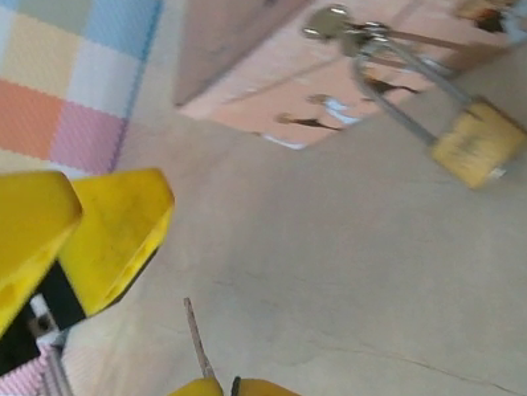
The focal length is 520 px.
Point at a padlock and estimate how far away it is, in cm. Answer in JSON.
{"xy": [485, 139], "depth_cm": 19.7}
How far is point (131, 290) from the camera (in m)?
0.538
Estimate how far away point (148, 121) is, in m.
0.612
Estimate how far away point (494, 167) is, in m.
0.199
